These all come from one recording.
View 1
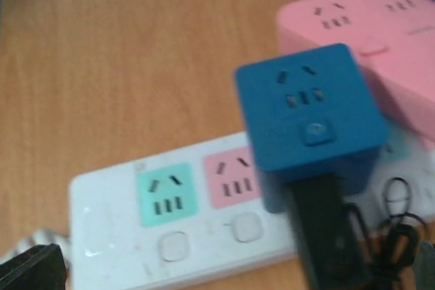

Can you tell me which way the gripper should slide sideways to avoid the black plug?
left
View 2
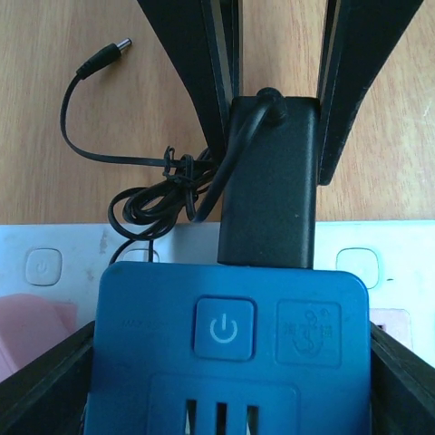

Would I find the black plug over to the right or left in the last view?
left
